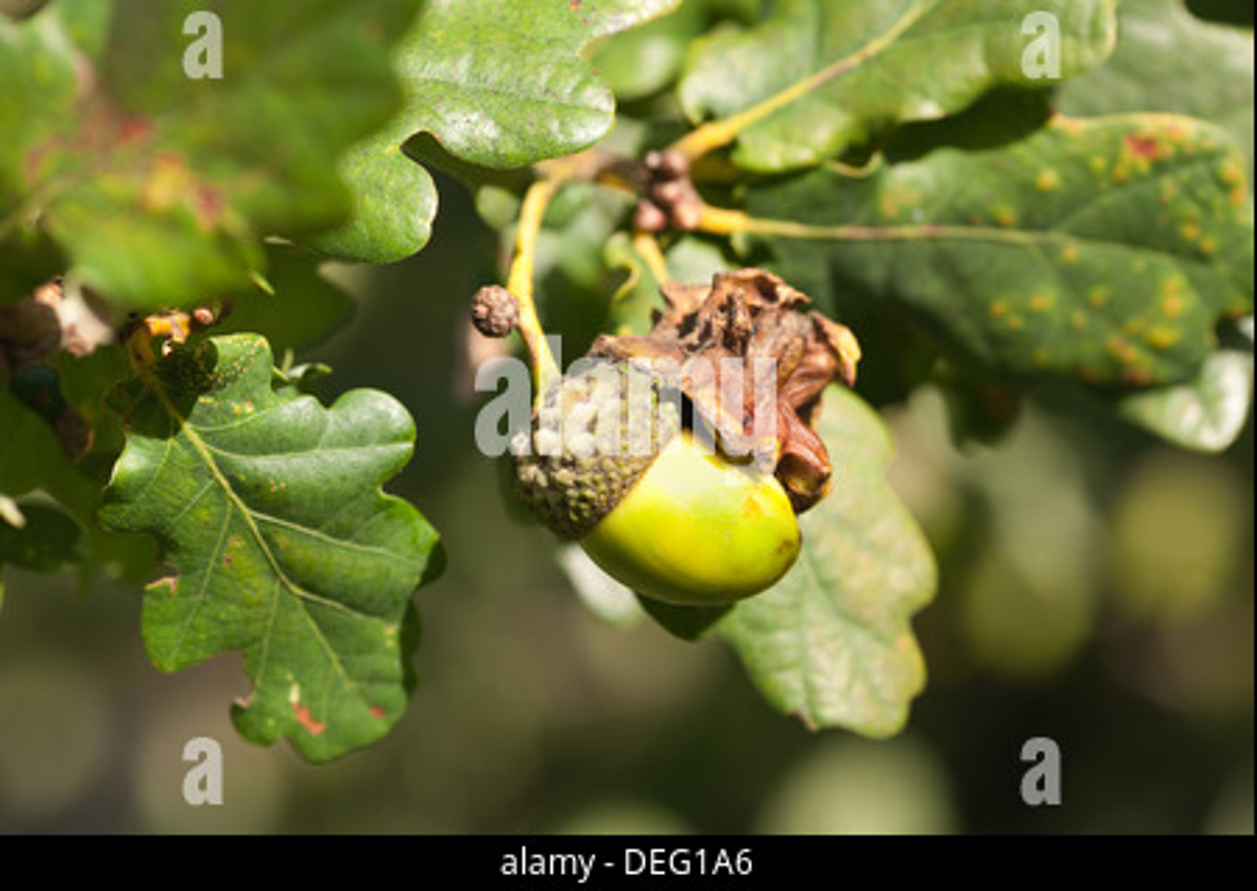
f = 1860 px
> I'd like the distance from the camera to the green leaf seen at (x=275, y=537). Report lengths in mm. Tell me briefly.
Looking through the camera, the green leaf seen at (x=275, y=537) is about 167 mm away.
